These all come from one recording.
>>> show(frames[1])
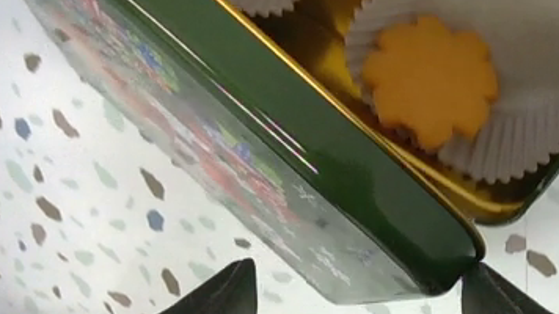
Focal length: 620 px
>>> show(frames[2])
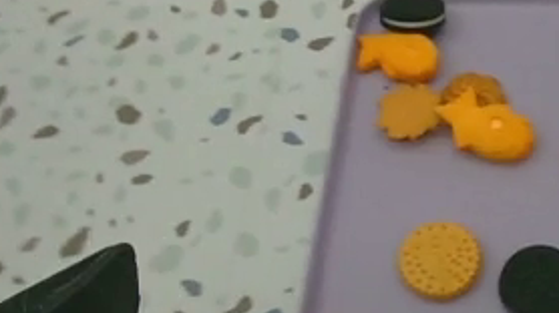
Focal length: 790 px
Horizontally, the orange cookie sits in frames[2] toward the right.
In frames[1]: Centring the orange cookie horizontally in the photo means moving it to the left.
